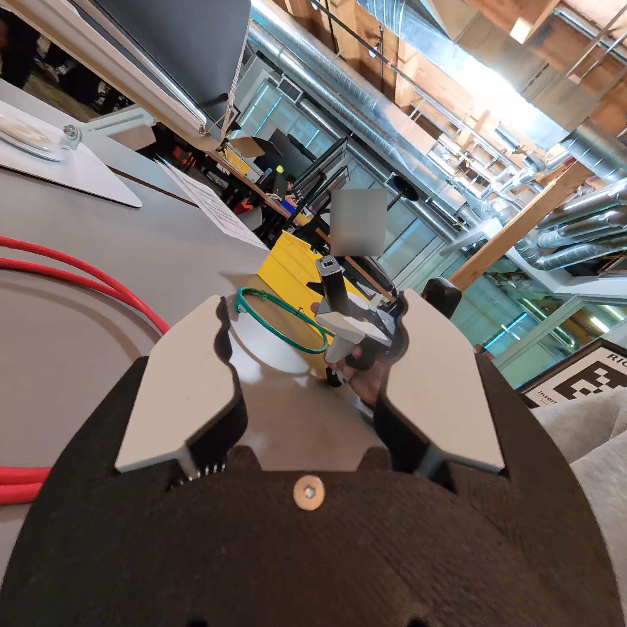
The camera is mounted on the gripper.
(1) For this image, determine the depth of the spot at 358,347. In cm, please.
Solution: 30
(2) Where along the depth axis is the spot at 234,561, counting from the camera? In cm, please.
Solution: 4
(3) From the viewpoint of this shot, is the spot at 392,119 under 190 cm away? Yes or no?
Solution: no
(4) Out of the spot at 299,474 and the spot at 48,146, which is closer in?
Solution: spot at 299,474
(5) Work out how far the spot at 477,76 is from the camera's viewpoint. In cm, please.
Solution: 216
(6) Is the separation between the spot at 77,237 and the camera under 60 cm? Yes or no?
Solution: yes
